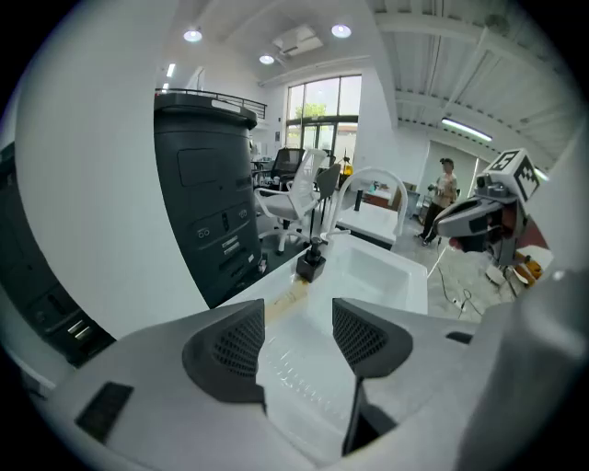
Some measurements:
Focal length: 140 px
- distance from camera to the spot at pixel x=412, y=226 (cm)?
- Approximately 329.8 centimeters
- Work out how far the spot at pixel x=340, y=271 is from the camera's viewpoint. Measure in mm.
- Approximately 635 millimeters
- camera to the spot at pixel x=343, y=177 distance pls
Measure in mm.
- Approximately 4644 millimeters
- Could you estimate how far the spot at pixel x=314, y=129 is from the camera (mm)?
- Approximately 4799 millimeters
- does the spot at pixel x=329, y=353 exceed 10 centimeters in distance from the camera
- Yep
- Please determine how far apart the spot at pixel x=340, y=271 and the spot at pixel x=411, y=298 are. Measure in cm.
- Approximately 32.5 centimeters
